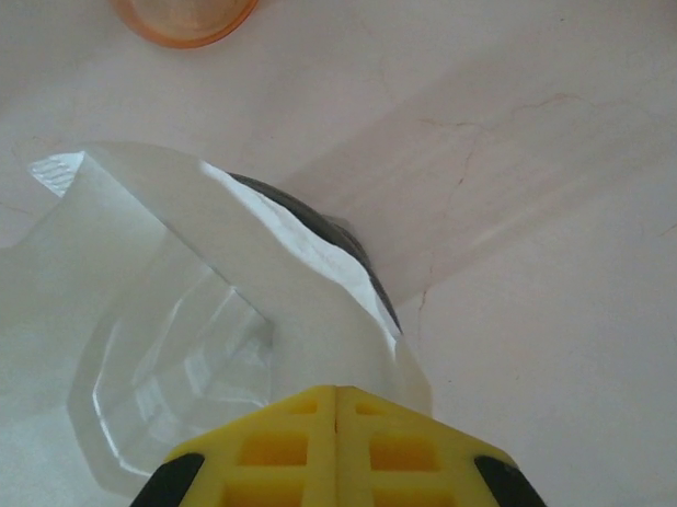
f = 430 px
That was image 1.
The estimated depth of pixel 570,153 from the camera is 10.2 inches.
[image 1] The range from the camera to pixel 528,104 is 10.2 inches.
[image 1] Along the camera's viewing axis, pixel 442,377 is 10.7 inches out.
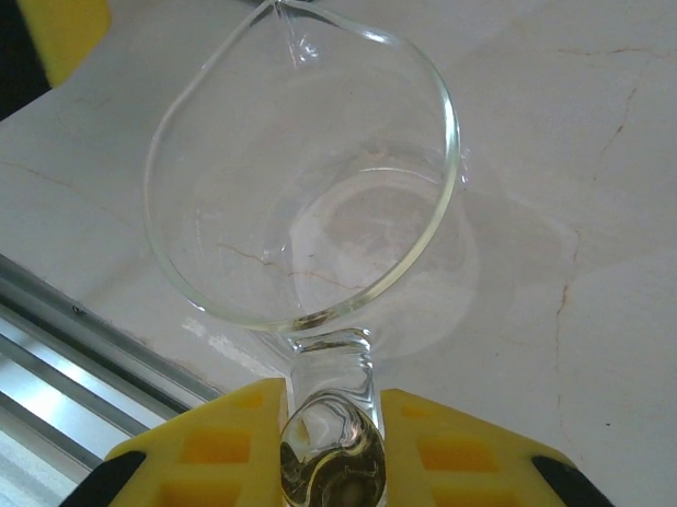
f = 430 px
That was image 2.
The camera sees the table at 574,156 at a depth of 7.4 inches.
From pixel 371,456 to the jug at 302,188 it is 6.3 inches.
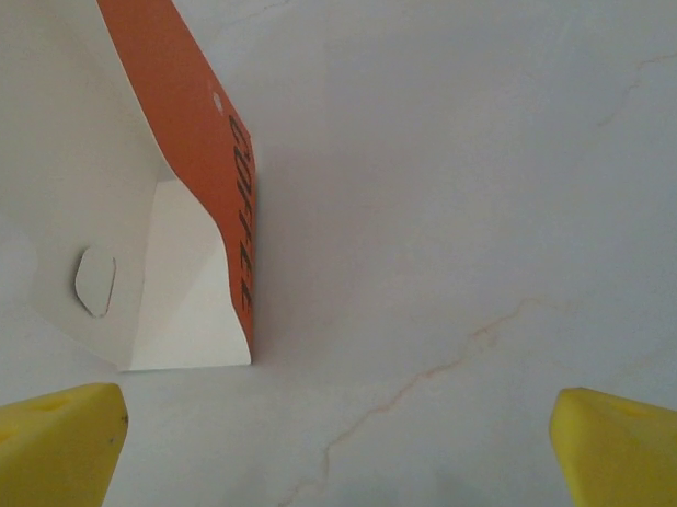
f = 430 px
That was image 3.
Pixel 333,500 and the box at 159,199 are 6.4 inches apart.
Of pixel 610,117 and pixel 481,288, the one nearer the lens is pixel 481,288.
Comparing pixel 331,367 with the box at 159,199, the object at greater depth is the box at 159,199.
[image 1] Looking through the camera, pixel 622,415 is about 10.5 inches away.
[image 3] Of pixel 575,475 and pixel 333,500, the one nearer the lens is pixel 575,475.
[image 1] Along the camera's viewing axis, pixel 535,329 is 10.5 inches out.
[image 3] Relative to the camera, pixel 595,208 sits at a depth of 8.2 inches.
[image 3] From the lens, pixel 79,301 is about 6.2 inches away.
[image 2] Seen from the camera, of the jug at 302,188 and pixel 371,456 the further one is the jug at 302,188.
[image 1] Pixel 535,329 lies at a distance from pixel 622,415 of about 3.0 inches.
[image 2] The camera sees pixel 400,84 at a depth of 8.1 inches.
